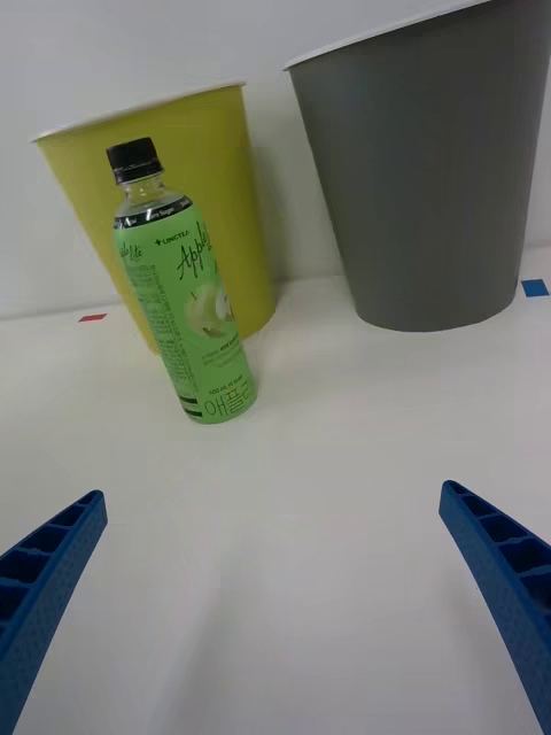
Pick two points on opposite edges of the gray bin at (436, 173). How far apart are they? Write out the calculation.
Real size ~ 23.6 cm
Opposite edges: (413, 19), (499, 311)
Size in pixels = sqrt((499 - 413)**2 + (311 - 19)**2) = 304 px
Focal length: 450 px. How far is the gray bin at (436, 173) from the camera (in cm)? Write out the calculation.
Depth = focal length * real size / size in pixels = 450 * 23.6 / 304 = 34.9 cm
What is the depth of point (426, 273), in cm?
37.2
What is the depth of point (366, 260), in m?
0.393
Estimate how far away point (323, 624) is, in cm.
20.7
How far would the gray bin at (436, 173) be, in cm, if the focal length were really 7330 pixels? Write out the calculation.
Depth = focal length * real size / size in pixels = 7330 * 23.6 / 304 = 569.0 cm
